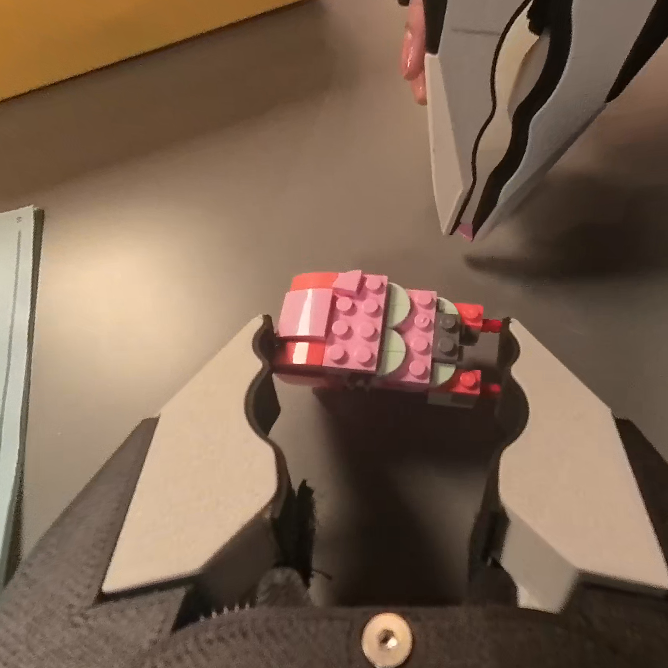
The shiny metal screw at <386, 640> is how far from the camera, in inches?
About 1.9 in
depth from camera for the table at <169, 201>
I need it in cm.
About 21.6 cm
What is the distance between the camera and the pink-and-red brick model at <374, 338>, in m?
About 0.122 m
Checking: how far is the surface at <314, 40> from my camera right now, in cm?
About 26.3 cm
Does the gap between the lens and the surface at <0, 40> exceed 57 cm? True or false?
False
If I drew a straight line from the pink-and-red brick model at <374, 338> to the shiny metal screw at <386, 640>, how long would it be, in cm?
About 8.2 cm
